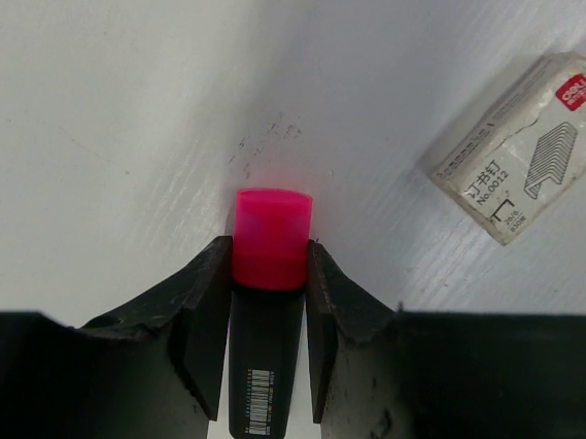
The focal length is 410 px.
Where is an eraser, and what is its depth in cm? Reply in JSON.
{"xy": [272, 224], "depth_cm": 13.2}
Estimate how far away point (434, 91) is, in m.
0.132
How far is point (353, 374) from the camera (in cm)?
5.0
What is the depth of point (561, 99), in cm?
11.5
